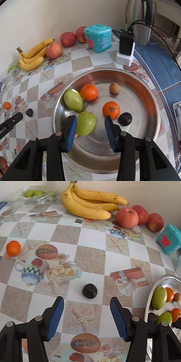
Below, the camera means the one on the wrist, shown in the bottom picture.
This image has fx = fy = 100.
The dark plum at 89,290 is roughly 2.7 cm across.
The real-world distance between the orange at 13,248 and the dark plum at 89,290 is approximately 18.6 cm.
